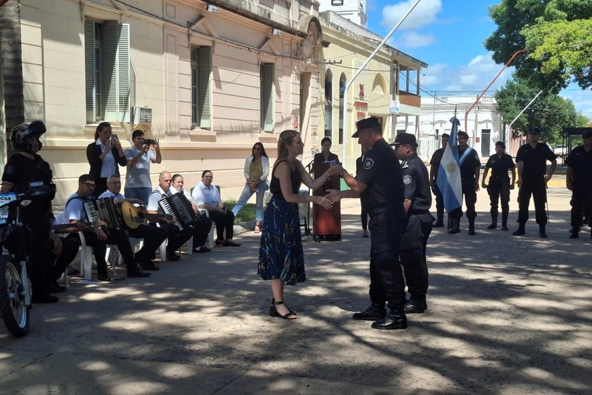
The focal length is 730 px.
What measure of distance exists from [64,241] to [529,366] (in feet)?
17.0

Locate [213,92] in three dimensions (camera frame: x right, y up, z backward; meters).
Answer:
(-2.32, 2.95, -20.44)

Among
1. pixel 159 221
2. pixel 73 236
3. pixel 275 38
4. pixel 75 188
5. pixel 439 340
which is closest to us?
pixel 439 340

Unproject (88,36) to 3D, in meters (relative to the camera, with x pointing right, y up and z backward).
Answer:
(-4.47, 3.47, -15.72)

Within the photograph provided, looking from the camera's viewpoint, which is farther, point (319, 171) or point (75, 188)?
point (75, 188)

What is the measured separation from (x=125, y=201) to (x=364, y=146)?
395 cm

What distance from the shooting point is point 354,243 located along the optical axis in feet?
39.8

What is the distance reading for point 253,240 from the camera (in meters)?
12.9

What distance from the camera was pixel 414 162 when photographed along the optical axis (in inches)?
282

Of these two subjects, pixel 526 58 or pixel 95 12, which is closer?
pixel 95 12

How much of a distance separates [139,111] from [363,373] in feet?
41.6

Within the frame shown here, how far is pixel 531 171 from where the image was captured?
13.0 meters

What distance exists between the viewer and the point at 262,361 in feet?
17.5

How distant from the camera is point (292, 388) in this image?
4754 mm

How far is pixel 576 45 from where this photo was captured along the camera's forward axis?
2719cm

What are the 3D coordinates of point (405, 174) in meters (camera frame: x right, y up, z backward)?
(1.06, 0.23, -7.08)

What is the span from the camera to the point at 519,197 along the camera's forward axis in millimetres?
13094

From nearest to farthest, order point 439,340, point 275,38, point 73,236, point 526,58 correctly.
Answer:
point 439,340 < point 73,236 < point 275,38 < point 526,58

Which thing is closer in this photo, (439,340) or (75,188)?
(439,340)

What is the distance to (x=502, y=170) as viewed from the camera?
47.2ft

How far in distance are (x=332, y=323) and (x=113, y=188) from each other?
13.2 ft

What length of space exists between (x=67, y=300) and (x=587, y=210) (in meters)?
8.95

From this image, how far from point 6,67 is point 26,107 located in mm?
909
